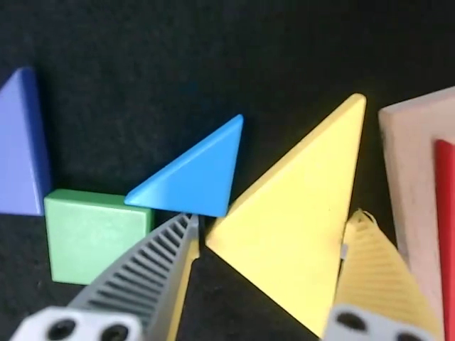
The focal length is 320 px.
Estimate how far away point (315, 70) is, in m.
0.093
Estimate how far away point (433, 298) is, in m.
0.114
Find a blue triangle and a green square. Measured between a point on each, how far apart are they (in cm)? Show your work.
Blue triangle: at (193, 174), depth ≈ 9.7 cm
Green square: at (96, 230), depth ≈ 10.5 cm
Difference across the image ≈ 3.7 cm
Depth difference = 10.5 − 9.7 = 0.8 cm
Total distance = √(difference across the image² + depth difference²) = √(3.7² + 0.8²) = 3.8 cm
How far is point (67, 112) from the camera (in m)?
0.099
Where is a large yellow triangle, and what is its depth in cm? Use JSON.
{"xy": [291, 235], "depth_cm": 10.8}
